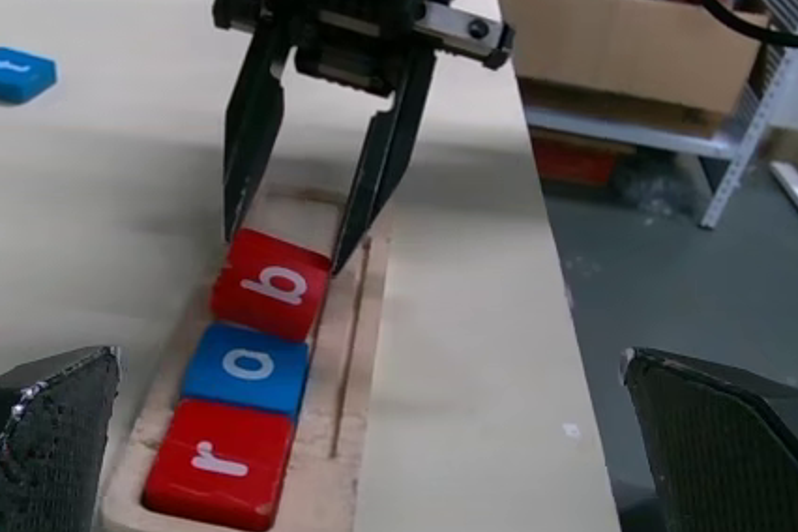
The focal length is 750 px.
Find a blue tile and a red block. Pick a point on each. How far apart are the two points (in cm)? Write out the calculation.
Blue tile: pixel (240, 368), depth ~ 20.8 cm
Red block: pixel (220, 465), depth ~ 18.1 cm
Offset in the image plane ~ 2.2 cm
Depth offset = 20.8 - 18.1 = 2.7 cm
Distance = sqrt(offset in the image plane**2 + depth offset**2) = sqrt(2.2**2 + 2.7**2) = 3.5 cm
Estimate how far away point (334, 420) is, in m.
0.20
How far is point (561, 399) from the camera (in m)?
0.23
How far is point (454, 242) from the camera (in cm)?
28.8
